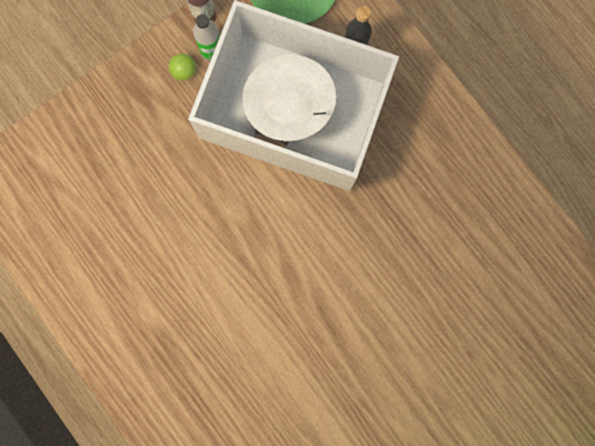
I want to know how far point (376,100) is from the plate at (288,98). approx. 0.24 meters
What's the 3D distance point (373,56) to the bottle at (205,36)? approx. 0.39 meters
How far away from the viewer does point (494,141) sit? approx. 1.63 meters
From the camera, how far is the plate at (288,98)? approx. 1.54 meters
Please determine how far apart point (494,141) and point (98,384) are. approx. 1.14 meters
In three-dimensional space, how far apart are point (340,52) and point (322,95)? approx. 0.12 meters
